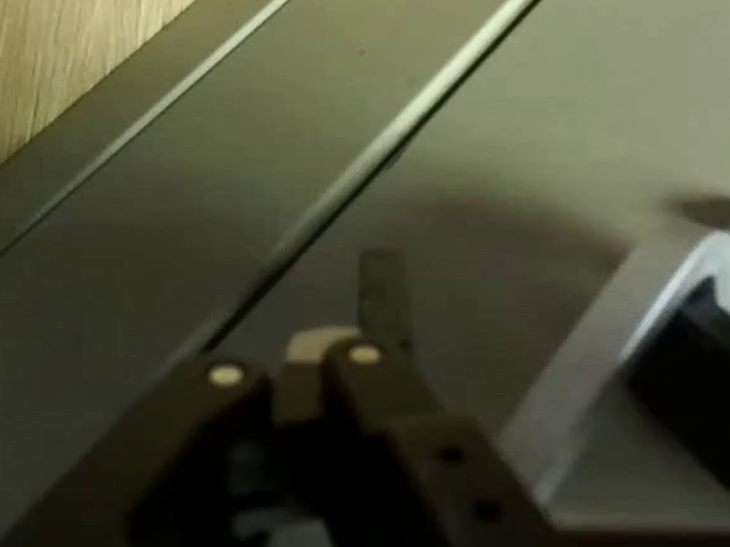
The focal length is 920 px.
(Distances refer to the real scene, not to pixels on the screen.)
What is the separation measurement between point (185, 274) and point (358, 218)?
0.044m

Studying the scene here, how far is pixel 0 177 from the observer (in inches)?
11.38

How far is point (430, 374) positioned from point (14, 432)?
0.095 metres

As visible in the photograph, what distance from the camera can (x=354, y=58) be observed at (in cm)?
26.9

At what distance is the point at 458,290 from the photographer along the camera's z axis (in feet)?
0.641

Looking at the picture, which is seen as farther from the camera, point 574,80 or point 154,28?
point 154,28

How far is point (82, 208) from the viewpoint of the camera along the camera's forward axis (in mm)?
260

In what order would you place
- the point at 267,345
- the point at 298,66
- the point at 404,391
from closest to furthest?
the point at 404,391
the point at 267,345
the point at 298,66

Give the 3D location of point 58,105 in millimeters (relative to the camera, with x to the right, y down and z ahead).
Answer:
(-103, -56, 304)

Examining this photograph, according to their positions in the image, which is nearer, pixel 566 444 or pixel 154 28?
pixel 566 444

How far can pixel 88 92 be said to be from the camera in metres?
0.309

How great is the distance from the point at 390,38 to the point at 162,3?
96 mm

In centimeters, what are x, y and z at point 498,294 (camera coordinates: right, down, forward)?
(2.7, 0.4, 19.2)

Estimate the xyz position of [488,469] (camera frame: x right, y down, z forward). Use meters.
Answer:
(0.013, 0.020, 0.096)

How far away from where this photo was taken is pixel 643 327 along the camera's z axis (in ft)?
0.471

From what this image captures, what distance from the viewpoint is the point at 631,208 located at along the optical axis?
7.77 inches

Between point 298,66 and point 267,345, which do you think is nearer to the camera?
point 267,345

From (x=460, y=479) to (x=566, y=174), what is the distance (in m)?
0.129

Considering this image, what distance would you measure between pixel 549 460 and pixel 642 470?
0.025 metres

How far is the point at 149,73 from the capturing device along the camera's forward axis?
30.4cm

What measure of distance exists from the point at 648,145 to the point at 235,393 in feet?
0.431

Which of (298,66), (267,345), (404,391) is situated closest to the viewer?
(404,391)

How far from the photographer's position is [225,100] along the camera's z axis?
277 mm
